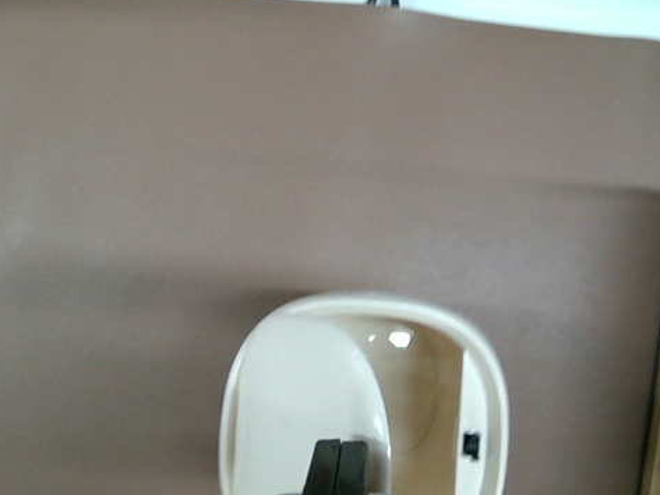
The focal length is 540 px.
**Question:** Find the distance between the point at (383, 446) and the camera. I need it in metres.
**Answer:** 0.227

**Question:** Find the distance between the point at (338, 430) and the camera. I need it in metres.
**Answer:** 0.232

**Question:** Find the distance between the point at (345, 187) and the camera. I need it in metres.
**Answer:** 0.388

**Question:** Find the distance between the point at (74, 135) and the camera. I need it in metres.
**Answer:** 0.409

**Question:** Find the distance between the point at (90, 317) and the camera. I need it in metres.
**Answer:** 0.396

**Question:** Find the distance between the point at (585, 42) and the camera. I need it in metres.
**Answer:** 0.381

